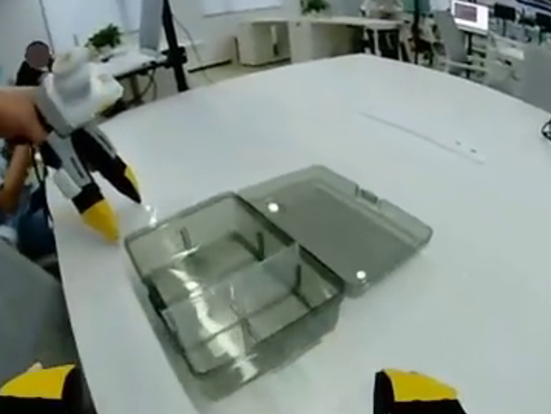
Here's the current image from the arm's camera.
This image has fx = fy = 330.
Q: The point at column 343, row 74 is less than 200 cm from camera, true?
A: yep
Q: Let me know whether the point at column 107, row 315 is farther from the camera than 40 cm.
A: nope
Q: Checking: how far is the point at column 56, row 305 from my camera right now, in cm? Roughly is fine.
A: 26 cm
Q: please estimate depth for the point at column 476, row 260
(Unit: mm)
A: 281 mm
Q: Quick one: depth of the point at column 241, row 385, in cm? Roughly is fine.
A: 20 cm
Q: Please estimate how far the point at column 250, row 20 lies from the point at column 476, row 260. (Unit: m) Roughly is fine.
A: 4.96 m
